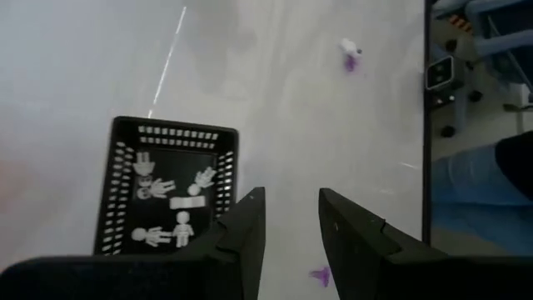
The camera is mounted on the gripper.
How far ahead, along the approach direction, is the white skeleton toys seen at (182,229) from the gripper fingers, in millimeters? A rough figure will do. 129
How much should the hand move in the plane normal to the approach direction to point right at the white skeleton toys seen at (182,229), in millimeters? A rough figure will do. left 97 and down 109
